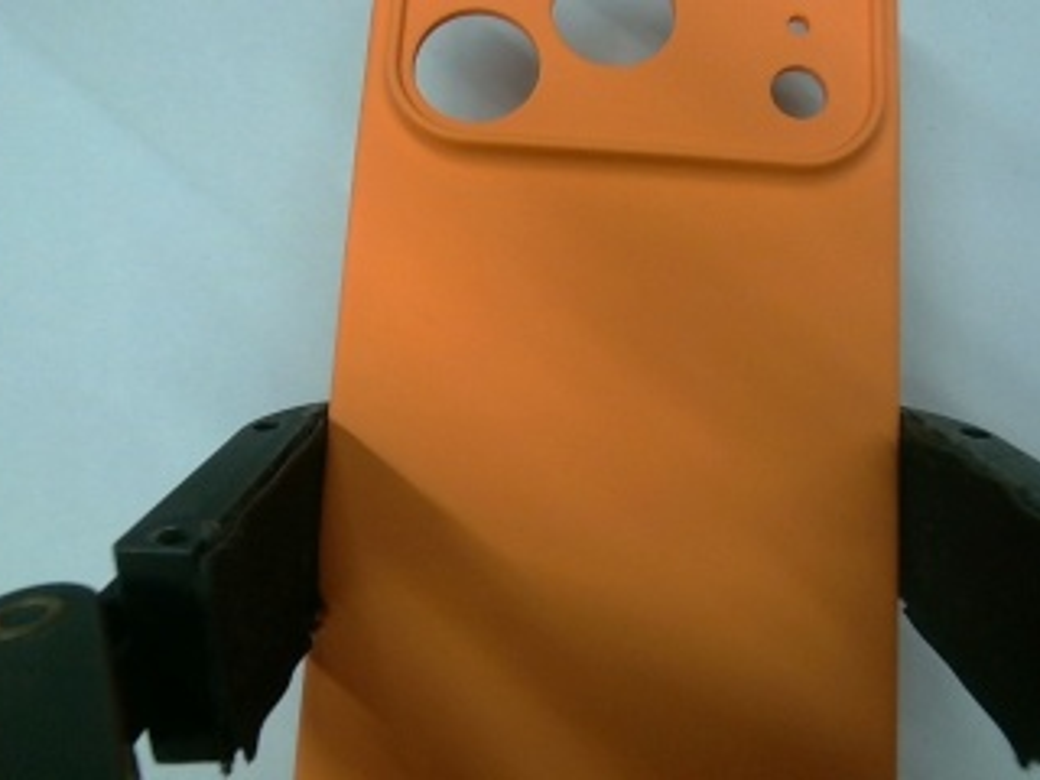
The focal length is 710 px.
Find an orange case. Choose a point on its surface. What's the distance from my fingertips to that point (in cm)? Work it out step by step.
Where the fingertips would meet: pixel (591, 430), depth ~ 11.2 cm
Orange case: pixel (609, 528), depth ~ 8.0 cm
Ahead = object depth - fingertip depth = 8.0 - 11.2 = -3.2 cm
Right of the fingertips ~ 0.0 cm
Down from the fingertips ~ 0.9 cm
Straight-line distance = sqrt(ahead**2 + right**2 + down**2) = sqrt((-3.2)**2 + 0.0**2 + 0.9**2) = 3.3 cm
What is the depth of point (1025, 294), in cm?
12.2
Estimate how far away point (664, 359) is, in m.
0.081
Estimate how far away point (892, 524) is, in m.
0.080
